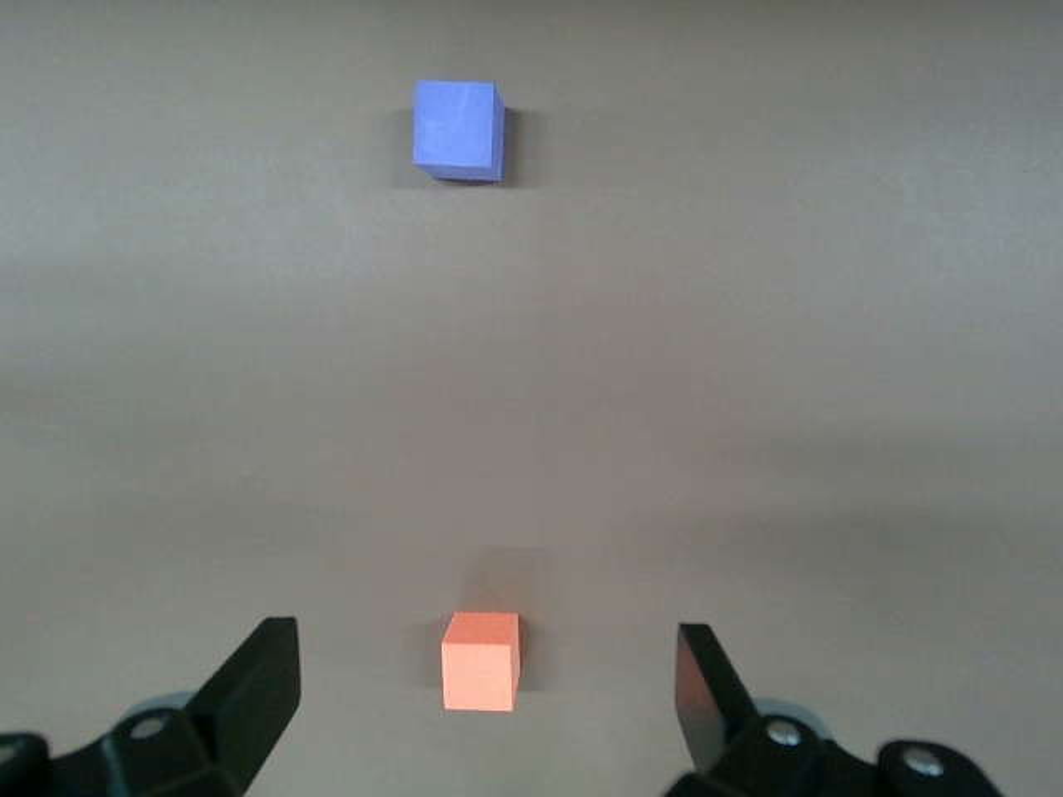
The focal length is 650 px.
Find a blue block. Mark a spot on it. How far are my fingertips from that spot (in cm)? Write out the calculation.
Where the fingertips would meet: pixel (493, 635), depth: about 16.4 cm
Blue block: pixel (459, 117), depth: about 47.5 cm
Ahead = object depth - fingertip depth = 47.5 - 16.4 = 31.1 cm
Right of the fingertips: about -4.6 cm
Down from the fingertips: about -27.0 cm
Total distance = sqrt(ahead^2 + right^2 + down^2) = sqrt(31.1^2 + (-4.6)^2 + (-27.0)^2) = 41.4 cm
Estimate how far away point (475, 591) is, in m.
0.60
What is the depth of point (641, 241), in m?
0.54
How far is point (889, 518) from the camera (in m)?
0.56
